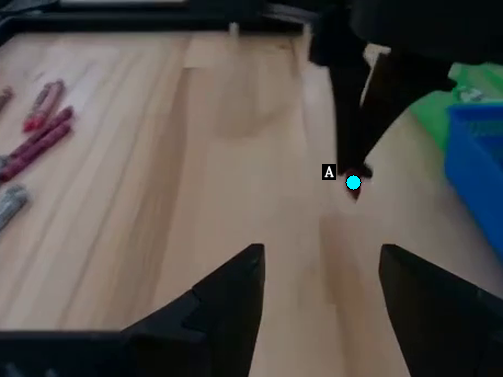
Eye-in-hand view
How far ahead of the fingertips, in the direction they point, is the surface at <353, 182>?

About 9.7 centimetres.

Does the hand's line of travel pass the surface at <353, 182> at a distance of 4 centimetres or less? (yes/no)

Yes.

